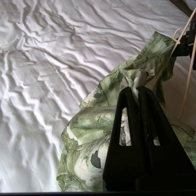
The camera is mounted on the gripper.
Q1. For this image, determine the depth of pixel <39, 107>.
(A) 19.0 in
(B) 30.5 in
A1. A

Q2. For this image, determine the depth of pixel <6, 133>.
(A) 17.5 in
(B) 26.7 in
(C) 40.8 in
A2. A

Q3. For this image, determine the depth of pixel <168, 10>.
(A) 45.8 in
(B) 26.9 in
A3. B

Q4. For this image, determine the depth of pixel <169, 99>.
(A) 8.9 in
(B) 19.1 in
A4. B

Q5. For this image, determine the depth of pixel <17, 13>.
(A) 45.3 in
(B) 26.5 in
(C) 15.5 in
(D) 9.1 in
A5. B

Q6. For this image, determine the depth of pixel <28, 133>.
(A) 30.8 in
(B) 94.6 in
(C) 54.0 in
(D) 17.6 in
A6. D

